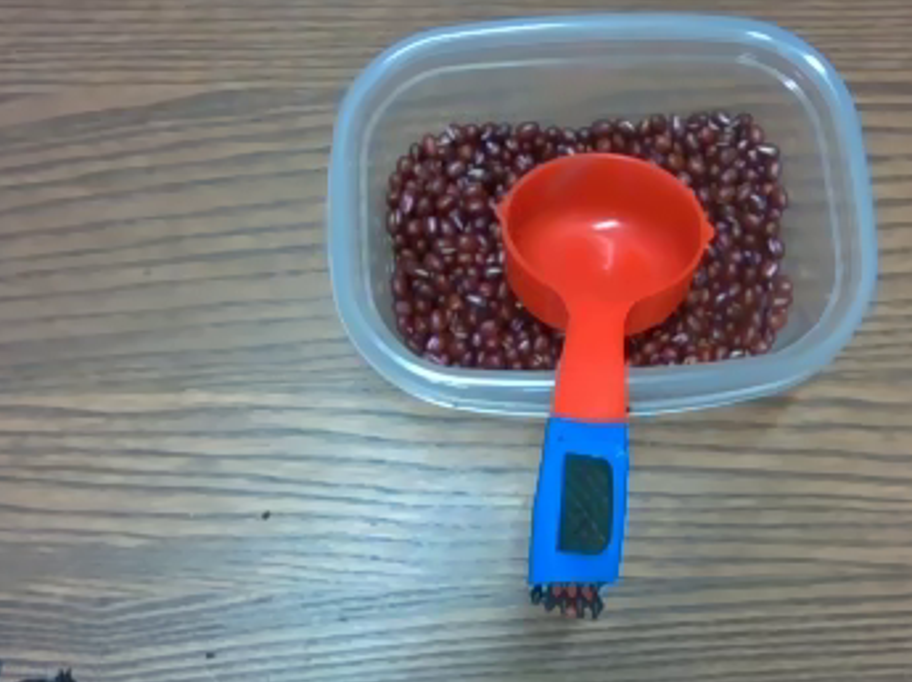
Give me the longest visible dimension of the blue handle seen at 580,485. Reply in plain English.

Around 4.3 centimeters long.

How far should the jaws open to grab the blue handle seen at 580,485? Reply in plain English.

Roughly 2.3 centimeters.

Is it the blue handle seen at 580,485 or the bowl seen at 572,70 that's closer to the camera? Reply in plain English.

The blue handle, it seems.

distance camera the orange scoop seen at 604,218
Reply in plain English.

It's 29.4 centimeters away.

